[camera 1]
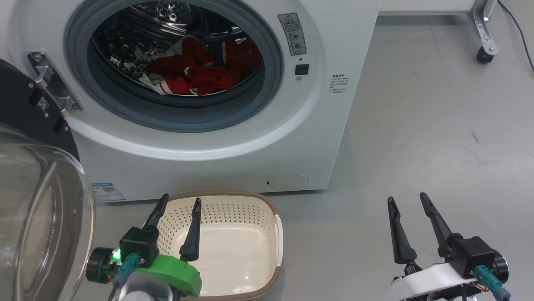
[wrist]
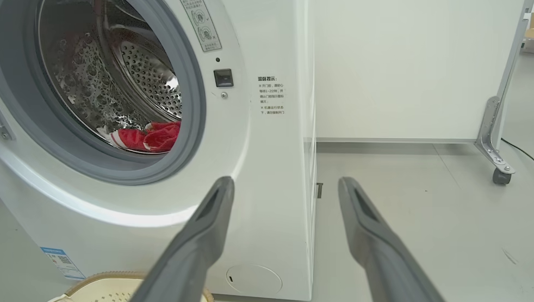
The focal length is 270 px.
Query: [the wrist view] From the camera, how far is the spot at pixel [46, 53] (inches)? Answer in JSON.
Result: {"result_in": 17.3}
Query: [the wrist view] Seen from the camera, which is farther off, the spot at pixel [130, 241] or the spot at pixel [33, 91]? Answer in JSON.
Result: {"result": "spot at pixel [130, 241]"}
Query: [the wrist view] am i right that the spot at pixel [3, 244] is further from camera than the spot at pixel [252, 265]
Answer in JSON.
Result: {"result": true}
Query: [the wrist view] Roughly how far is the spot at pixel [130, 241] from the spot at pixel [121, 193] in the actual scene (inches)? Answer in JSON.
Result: {"result_in": 3.7}
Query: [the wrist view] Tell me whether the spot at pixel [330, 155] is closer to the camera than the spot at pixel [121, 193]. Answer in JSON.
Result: {"result": false}
